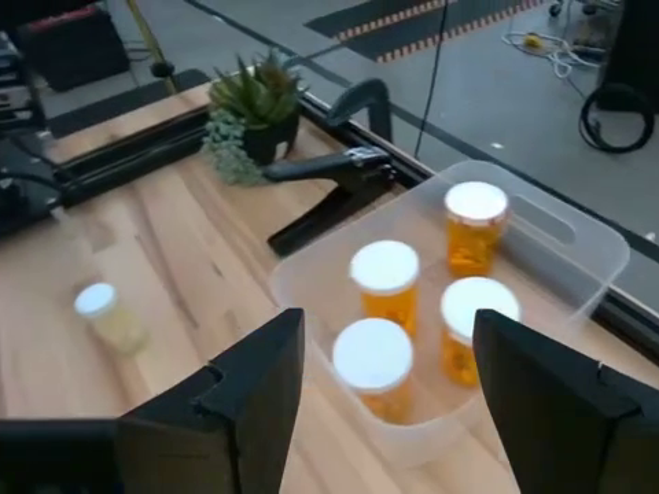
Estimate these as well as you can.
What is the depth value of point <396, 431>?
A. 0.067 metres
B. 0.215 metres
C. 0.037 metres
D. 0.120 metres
B
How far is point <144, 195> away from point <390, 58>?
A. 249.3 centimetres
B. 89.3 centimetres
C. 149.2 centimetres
A
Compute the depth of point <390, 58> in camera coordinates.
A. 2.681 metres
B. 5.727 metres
A
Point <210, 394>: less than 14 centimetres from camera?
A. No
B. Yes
B
